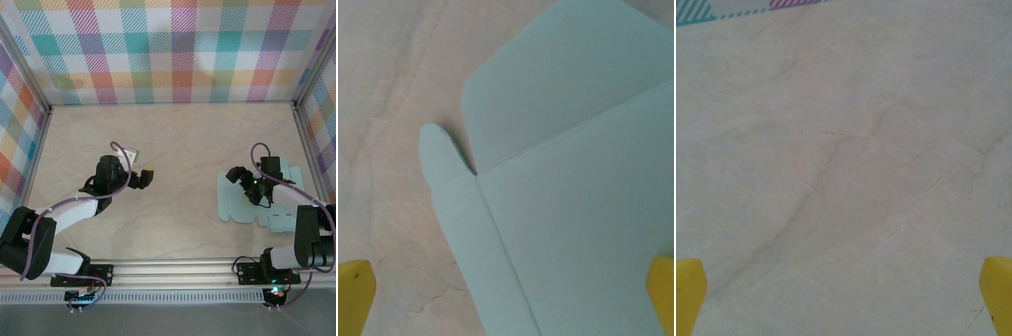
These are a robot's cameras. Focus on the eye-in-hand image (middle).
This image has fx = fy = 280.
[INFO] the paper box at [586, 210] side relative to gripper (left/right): Right
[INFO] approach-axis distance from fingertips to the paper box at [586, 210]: 2 centimeters
